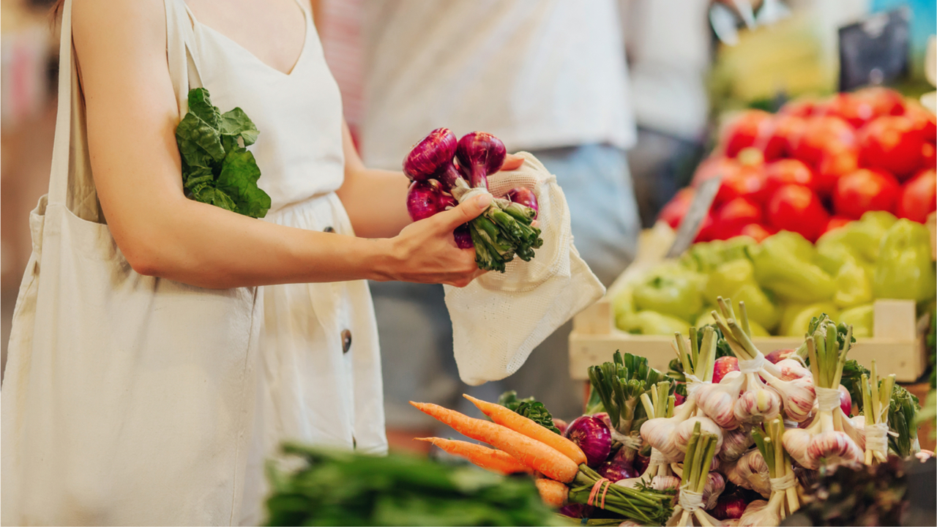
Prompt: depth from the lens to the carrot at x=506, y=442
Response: 43.0in

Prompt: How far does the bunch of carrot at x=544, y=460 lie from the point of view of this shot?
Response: 41.4in

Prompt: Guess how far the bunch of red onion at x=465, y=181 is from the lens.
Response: 46.1in

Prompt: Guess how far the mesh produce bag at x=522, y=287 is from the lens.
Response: 47.1in

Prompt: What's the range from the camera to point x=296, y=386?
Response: 47.8in

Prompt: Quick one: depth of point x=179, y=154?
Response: 42.2in

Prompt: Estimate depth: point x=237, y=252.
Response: 40.9in

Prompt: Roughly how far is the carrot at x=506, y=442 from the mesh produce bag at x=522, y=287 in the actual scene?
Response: 7.6in

